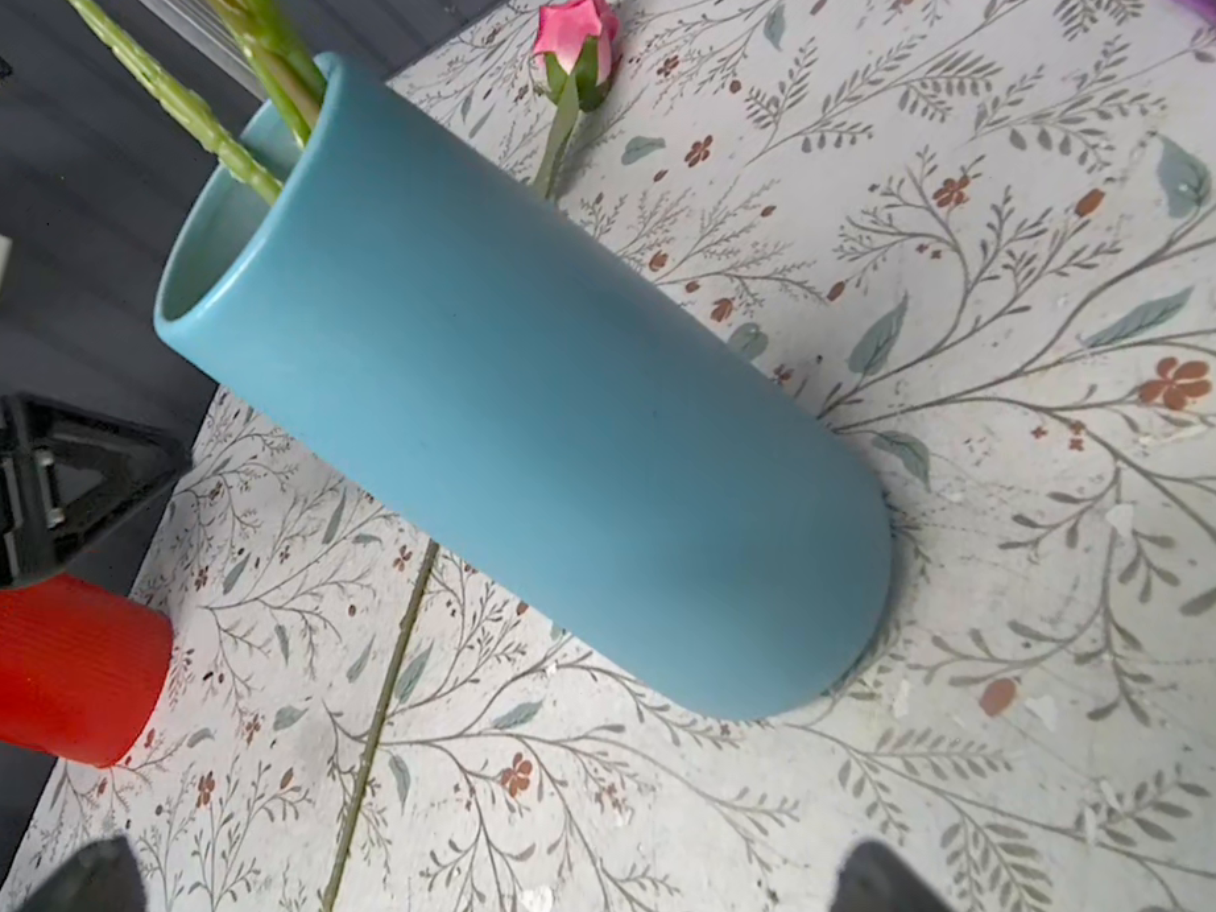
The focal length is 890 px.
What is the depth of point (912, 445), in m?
0.292
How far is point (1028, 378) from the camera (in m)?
0.274
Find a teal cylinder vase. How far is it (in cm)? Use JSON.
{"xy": [402, 309], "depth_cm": 17.9}
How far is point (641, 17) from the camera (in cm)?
55.1
